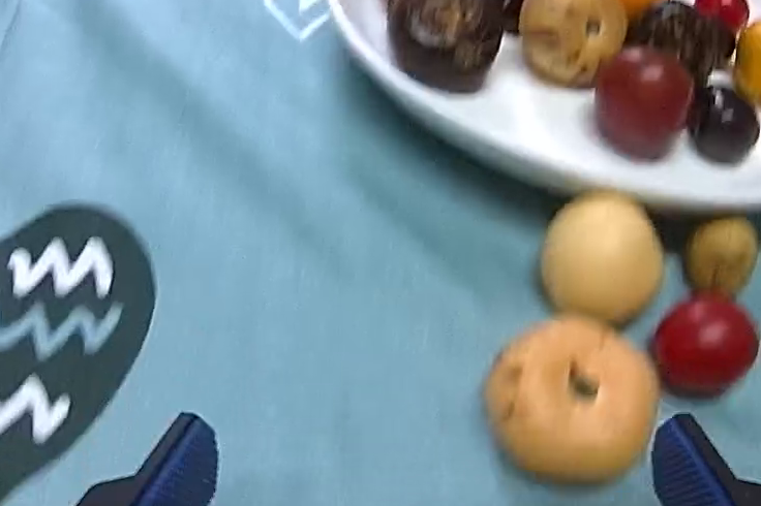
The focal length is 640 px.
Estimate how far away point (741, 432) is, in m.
0.17
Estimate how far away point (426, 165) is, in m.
0.23
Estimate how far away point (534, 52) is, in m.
0.24
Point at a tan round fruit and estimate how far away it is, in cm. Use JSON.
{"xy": [601, 251], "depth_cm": 17.9}
